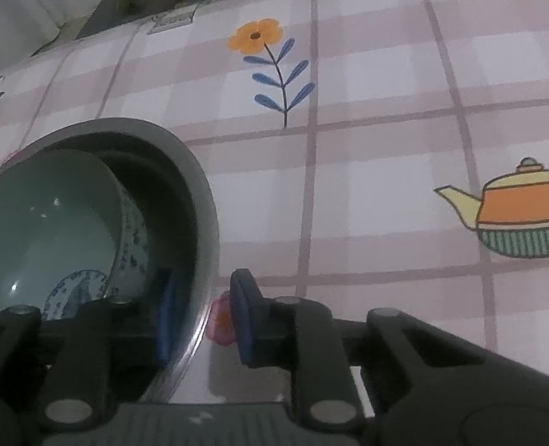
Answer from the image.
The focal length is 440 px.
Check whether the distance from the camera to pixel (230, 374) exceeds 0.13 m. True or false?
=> True.
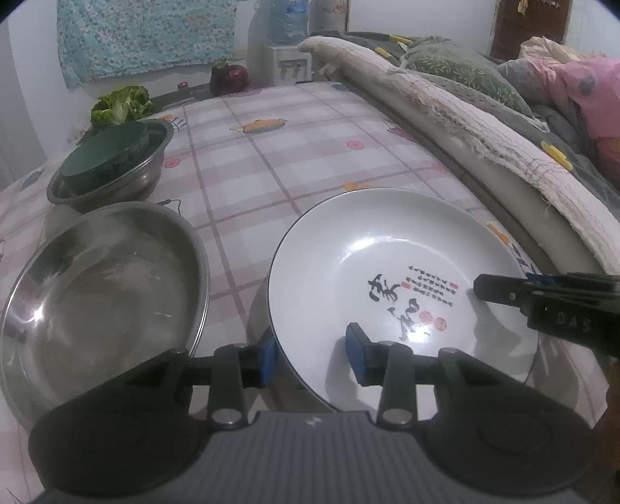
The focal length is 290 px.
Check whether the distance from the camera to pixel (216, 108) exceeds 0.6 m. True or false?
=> False.
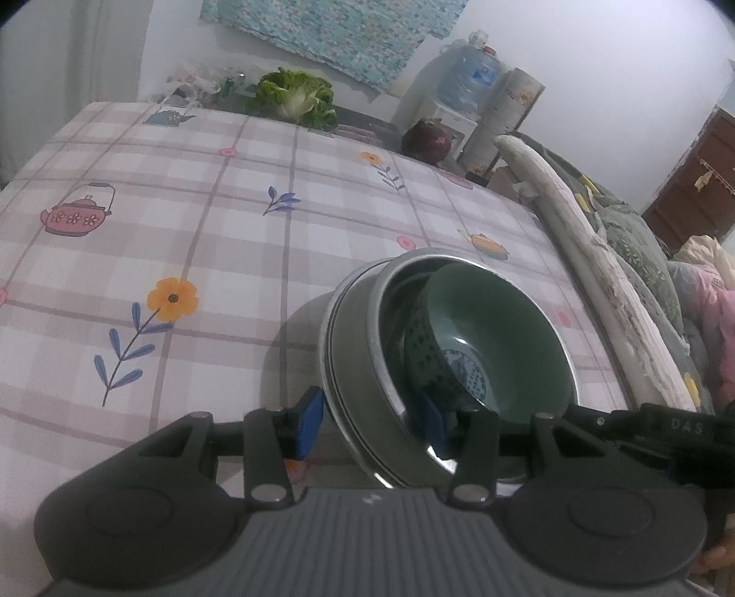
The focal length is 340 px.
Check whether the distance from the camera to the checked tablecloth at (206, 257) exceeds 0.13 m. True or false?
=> True.
